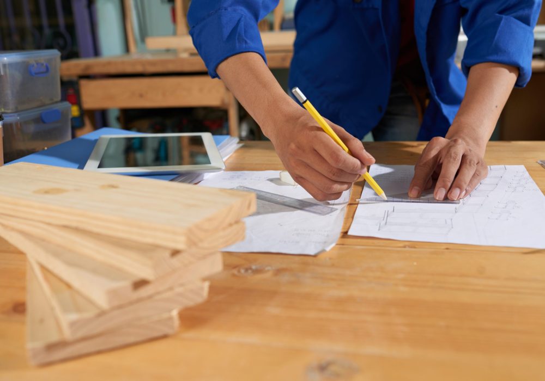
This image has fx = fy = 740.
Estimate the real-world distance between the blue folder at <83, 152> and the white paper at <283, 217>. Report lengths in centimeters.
~45.9 cm
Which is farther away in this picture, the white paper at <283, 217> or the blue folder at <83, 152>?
the blue folder
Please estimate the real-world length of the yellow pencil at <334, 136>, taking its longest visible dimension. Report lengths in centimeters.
~20.4 cm
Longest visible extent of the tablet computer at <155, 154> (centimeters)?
~21.1 cm
